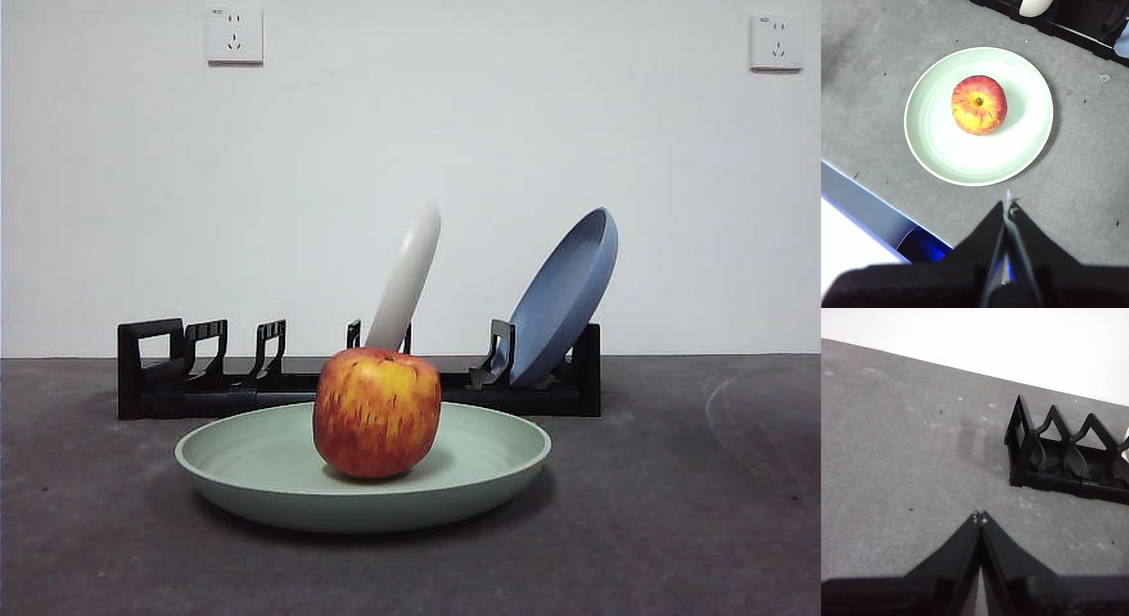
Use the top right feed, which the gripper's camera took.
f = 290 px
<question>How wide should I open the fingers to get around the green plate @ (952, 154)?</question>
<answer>Around 20.1cm.</answer>
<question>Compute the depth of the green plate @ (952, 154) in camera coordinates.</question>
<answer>Around 39.2cm.</answer>
